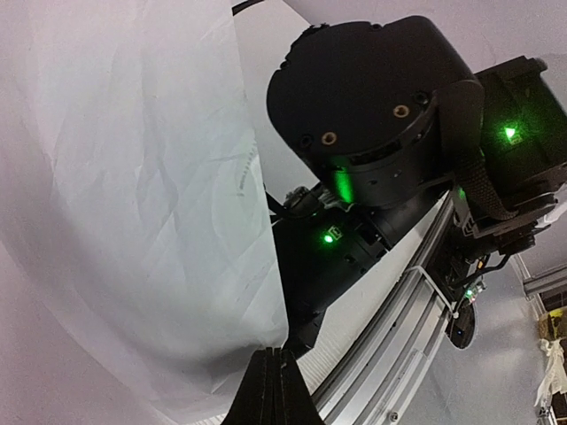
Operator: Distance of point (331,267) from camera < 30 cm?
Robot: yep
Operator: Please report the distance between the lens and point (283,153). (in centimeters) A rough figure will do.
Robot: roughly 35 cm
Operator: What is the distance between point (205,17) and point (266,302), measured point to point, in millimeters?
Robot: roughly 92 mm
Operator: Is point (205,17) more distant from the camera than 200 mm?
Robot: nope
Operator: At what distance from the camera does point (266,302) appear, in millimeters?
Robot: roughly 96 mm
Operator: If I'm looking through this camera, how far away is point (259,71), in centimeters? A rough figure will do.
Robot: roughly 40 cm
